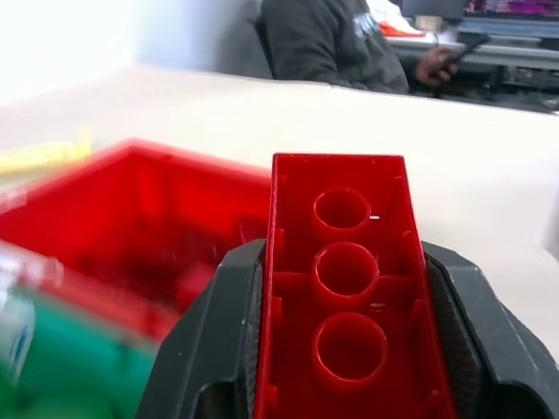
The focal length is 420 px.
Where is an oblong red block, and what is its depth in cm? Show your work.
Location: (350, 302)
Edges: (262, 297), (431, 302)
Size in pixels = sqrt((431 - 262)**2 + (302 - 297)**2) = 169 px
Actual size ~ 3.1 cm
Depth = focal length * actual size / size in pixels = 420 * 3.1 / 169 = 7.7 cm
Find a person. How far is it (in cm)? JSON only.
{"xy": [333, 34], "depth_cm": 95.5}
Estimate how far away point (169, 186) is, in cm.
27.3
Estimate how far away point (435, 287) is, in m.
0.08
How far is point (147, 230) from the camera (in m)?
0.28
